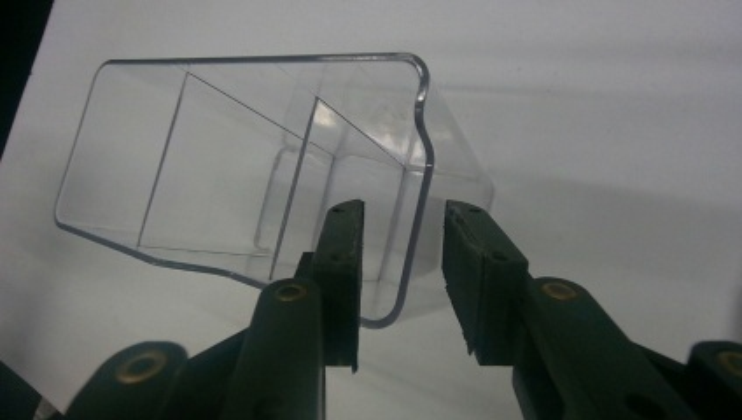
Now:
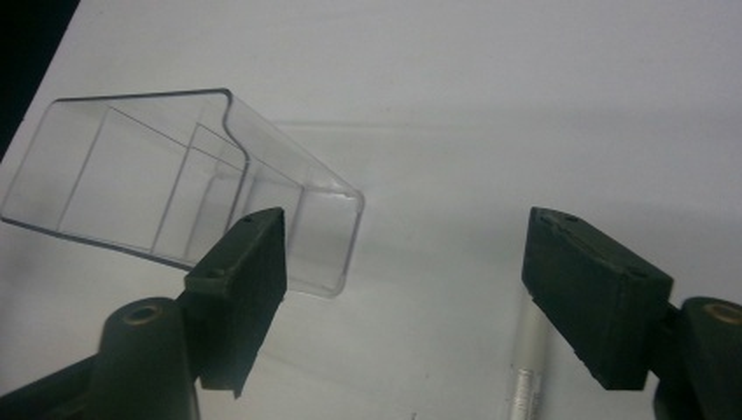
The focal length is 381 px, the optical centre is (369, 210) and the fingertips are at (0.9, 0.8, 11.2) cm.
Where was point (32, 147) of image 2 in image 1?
[85, 129]
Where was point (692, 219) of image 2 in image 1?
out of view
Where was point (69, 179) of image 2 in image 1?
[145, 178]
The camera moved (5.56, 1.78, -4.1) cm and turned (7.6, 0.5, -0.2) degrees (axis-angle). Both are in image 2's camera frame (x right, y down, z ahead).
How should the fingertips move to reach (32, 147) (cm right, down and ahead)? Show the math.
Match in image 1: (85, 129)
Lens distortion: small
With the camera's turn undone = (85, 129) rotated by (-7.6, -0.5, 0.2) degrees = (86, 179)
Parallax in x = 86 - 32 = 54 px
Pixels from centre = 86 - 369 = -283 px
Depth = (focal length * move right - pixels from centre * move ahead) / parallax = (381 * 5.56 - (-283) * (-4.1)) / 54 = (2118.36 - 1160.3) / 54 = 958.06 / 54 = 17.7 cm
Right of the camera ≈ -15.8 cm
Down from the camera ≈ -3.0 cm
Offset = (right, down, depth) - fingertips = (-15.8, -3.0, 17.7) - (0.9, 0.8, 11.2) = (-16.7, -3.8, 6.5) cm
Between the fingers? no
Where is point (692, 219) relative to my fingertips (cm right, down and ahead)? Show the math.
Match in image 1: out of view, so can't triangulate
Estimated depth ≈ 14.4 cm
Right of the camera = (x - centre x) * depth / focal length = (692 - 369) * 14.4 / 381 = 12.2 cm
Down from the camera = (y - centre y) * depth / focal length = (219 - 210) * 14.4 / 381 = 0.3 cm
Offset = (right, down, depth) - fingertips = (12.2, 0.3, 14.4) - (0.9, 0.8, 11.2) = (11.3, -0.5, 3.2) cm
Between the fingers? no
